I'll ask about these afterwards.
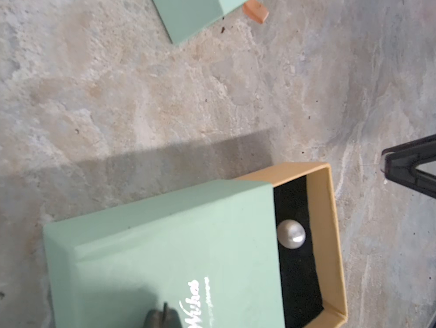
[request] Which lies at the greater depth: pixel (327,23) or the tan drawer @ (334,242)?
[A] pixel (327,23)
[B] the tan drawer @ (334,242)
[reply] [A] pixel (327,23)
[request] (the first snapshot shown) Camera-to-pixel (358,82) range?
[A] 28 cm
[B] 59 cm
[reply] [A] 28 cm
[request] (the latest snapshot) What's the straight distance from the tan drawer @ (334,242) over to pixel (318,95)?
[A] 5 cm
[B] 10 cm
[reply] [B] 10 cm
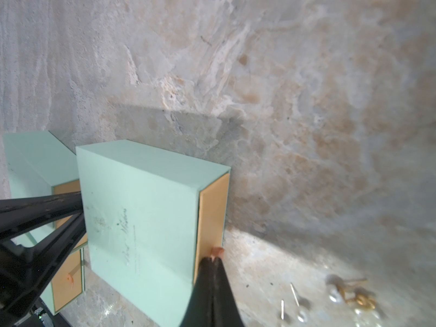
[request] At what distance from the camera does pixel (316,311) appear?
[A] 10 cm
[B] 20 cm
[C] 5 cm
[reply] [A] 10 cm
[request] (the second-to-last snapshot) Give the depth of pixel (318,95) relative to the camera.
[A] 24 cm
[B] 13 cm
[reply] [A] 24 cm
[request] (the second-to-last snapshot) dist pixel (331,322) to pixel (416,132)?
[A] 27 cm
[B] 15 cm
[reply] [A] 27 cm
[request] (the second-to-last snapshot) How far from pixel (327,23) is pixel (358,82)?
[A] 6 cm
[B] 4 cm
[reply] [A] 6 cm
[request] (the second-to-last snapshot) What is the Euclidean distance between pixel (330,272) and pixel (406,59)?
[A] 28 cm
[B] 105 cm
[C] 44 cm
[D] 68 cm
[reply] [A] 28 cm
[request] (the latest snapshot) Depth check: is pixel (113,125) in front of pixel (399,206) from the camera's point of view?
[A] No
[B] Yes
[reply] [A] No
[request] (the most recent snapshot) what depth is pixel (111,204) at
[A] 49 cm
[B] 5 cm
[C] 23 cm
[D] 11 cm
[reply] [D] 11 cm
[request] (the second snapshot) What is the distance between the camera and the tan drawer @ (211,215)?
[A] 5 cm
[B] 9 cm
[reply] [B] 9 cm
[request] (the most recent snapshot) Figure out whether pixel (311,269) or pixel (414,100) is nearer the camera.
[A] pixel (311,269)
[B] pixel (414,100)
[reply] [B] pixel (414,100)
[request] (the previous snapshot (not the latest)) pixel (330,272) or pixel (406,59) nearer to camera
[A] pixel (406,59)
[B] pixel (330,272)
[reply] [B] pixel (330,272)
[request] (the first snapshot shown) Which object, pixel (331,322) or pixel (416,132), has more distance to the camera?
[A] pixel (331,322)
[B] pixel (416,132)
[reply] [B] pixel (416,132)
